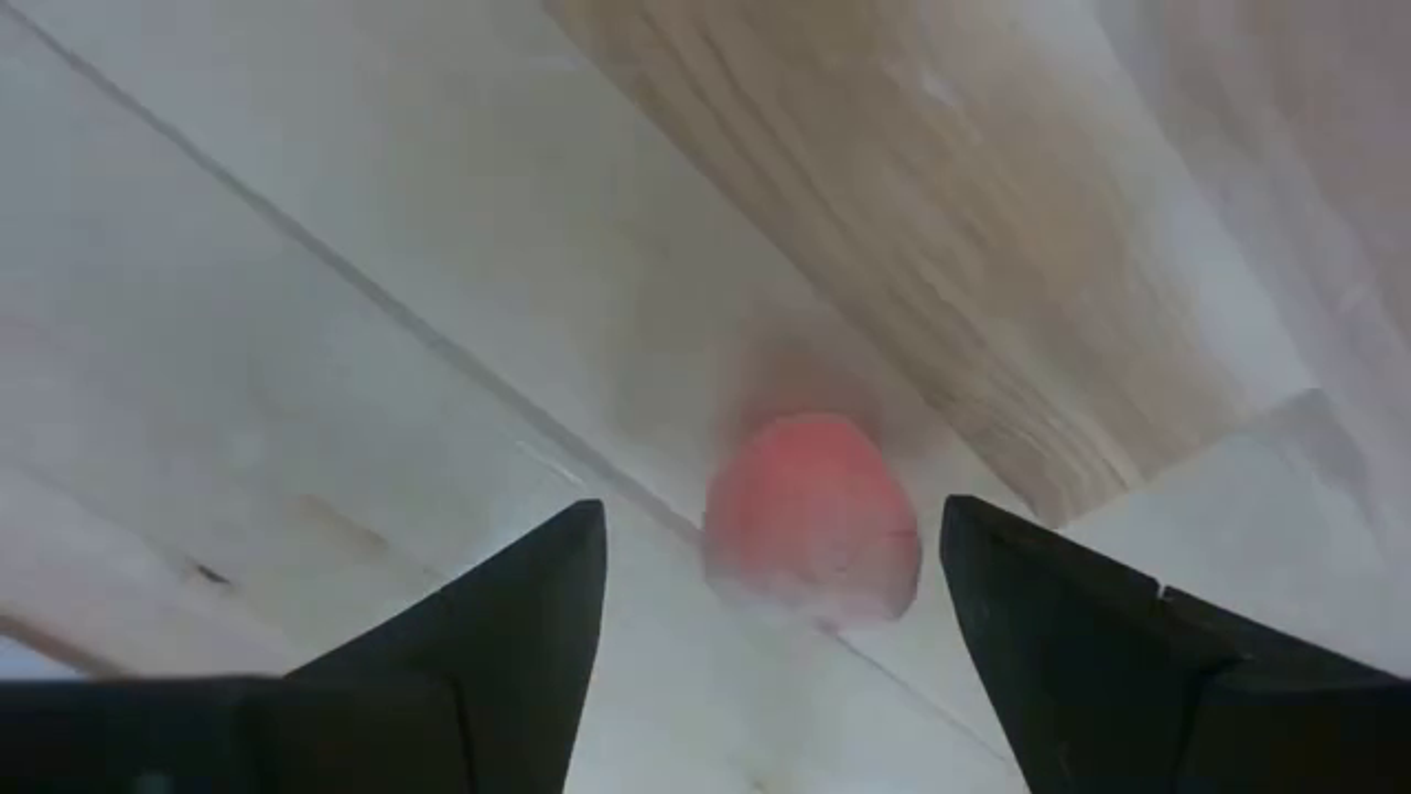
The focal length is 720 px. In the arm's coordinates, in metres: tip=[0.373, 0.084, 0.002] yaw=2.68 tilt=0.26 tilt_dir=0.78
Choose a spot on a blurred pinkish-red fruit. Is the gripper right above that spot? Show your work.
Blurred pinkish-red fruit: pixel (814, 519)
Spot straight below the gripper: (776, 521)
Error right in the image ≈ 0.005 m
Error up in the image ≈ 0.007 m
Image right, in the arm's axes = (cos(yaw), sin(yaw)) = (cos(2.68), sin(2.68)) = (-0.895, 0.445)
Image up, in the arm's axes = (-sin(yaw), cos(yaw)) = (-0.445, -0.895)
Move = error right × image right + error up × image up = 0.005 × (-0.895, 0.445) + 0.007 × (-0.445, -0.895) = (-0.008, -0.004) m
New position = tip + move = (0.373, 0.084) + (-0.008, -0.004) = (0.365, 0.080) m
Length of the move = √((-0.008)² + (-0.004)²) = 0.009 m
Lined up (within 0.02 m)? 0.009 < 0.02, so yes
